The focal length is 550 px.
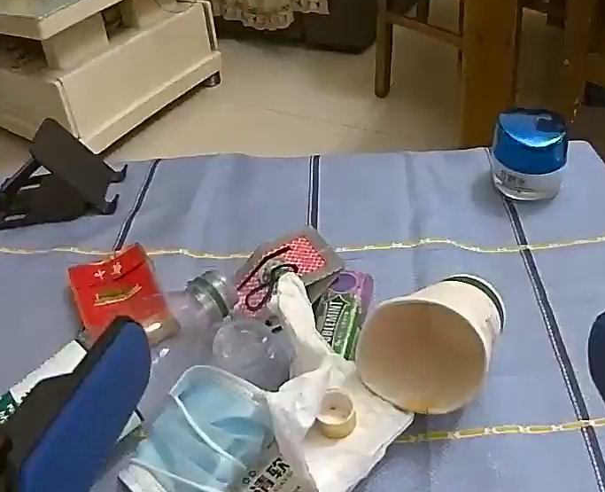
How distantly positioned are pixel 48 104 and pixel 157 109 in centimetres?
32.9

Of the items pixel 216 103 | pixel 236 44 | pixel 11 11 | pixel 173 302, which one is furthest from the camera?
pixel 236 44

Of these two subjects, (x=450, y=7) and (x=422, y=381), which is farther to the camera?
(x=450, y=7)

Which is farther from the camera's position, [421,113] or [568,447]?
[421,113]

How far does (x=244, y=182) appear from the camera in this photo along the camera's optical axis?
48.7 cm

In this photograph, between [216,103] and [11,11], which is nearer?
[11,11]

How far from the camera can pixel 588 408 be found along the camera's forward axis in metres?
0.282

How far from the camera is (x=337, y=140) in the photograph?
1.350 metres

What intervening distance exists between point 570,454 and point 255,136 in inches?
49.03

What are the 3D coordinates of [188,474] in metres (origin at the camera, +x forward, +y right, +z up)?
(0.251, -0.058, -0.115)

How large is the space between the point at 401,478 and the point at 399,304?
98mm

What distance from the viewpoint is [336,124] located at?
1.407 m

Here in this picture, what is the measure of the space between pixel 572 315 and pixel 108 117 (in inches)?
51.83

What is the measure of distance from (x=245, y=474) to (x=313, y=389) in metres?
0.059

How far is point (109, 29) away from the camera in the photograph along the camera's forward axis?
4.599ft

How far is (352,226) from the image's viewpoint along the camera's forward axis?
426 mm

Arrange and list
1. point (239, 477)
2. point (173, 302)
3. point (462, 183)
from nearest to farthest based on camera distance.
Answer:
point (239, 477) < point (173, 302) < point (462, 183)

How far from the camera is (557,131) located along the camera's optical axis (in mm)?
397

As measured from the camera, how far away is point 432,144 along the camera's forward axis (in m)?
1.288

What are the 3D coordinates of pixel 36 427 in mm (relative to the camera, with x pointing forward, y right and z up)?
(75, -42, -29)

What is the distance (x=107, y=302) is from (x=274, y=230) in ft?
0.471

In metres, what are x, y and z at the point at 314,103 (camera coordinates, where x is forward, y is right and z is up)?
(1.511, 0.030, 0.404)

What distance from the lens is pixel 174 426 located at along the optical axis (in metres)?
0.276
